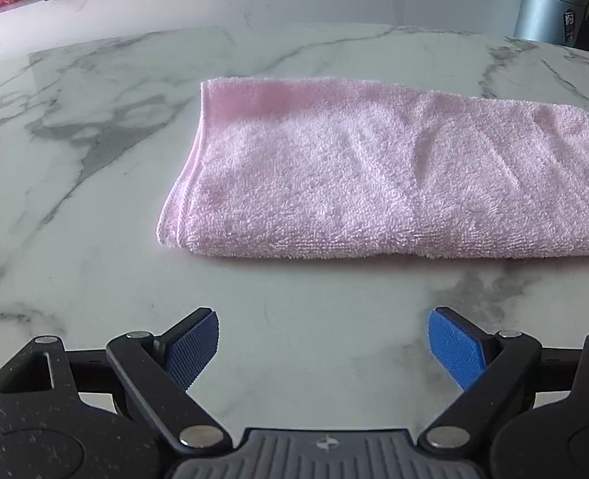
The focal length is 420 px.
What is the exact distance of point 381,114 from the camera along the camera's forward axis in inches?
10.99

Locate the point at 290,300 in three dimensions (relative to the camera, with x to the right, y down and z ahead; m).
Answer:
(-0.002, 0.030, 0.203)

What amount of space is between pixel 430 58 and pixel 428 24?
112.9cm

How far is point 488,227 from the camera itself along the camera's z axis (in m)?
0.204

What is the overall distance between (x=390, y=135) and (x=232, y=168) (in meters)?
0.105

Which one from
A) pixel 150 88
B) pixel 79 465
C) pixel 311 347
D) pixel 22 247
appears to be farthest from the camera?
pixel 150 88

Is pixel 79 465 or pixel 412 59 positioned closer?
pixel 79 465

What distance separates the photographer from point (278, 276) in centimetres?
21.4

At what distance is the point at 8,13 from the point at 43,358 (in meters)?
1.822

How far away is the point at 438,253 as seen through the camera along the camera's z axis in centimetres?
20.8

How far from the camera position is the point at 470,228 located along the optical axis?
203 mm

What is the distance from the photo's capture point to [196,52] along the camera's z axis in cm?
42.3

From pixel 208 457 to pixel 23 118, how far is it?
1.352ft

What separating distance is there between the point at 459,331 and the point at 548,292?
12.7cm

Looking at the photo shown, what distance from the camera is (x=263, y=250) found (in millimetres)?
211

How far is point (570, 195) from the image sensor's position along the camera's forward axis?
22.5cm

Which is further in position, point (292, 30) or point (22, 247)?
point (292, 30)

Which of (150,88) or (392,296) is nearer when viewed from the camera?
(392,296)

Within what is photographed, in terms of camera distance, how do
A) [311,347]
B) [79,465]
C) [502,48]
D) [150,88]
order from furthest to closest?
[502,48] → [150,88] → [311,347] → [79,465]

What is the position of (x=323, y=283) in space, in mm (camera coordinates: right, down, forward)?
(14, 22, 211)

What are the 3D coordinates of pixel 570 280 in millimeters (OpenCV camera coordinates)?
(160, 26, 205)

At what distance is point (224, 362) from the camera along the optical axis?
0.180m

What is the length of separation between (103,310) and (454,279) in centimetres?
18.3
